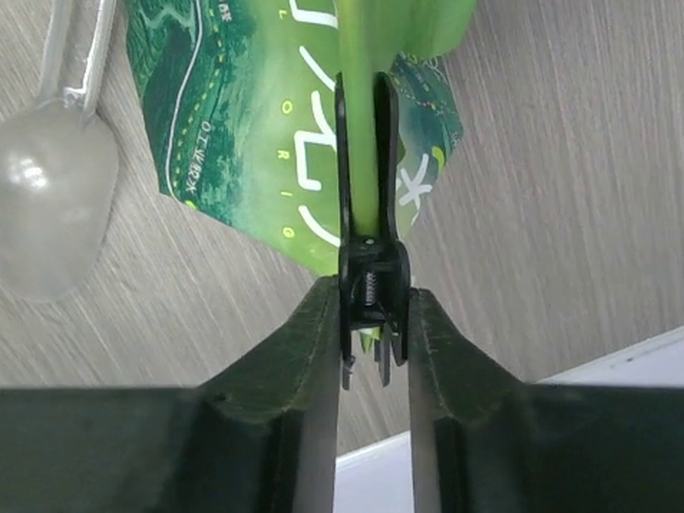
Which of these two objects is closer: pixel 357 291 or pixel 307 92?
pixel 357 291

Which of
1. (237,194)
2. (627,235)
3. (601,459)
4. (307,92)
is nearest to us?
(601,459)

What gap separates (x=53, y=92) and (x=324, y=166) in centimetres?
20.7

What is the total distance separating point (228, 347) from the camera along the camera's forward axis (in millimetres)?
380

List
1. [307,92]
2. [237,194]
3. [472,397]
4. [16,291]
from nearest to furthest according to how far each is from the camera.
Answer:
1. [472,397]
2. [307,92]
3. [237,194]
4. [16,291]

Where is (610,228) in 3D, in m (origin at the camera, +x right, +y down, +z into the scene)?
(0.187, -0.019, 0.377)

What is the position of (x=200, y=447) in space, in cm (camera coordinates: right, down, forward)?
(-0.9, 1.3, 3.8)

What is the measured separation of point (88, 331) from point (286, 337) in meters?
0.30

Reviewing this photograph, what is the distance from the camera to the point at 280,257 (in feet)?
1.18

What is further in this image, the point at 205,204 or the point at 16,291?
the point at 16,291

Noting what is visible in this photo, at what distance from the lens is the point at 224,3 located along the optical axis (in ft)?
0.57

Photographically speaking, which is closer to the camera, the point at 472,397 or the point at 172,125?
the point at 472,397

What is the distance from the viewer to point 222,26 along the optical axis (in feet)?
0.59

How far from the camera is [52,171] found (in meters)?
0.31

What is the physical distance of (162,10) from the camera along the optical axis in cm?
20.1

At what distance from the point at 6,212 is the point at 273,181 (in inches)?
8.41

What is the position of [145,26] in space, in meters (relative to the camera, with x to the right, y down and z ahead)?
(-0.074, -0.087, 0.212)

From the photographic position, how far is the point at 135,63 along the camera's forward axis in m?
0.22

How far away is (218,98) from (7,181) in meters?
0.19

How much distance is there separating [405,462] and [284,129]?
344mm

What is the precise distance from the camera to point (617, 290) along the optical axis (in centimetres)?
40.0

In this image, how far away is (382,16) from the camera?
145mm

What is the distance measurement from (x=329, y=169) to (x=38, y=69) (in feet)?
0.70
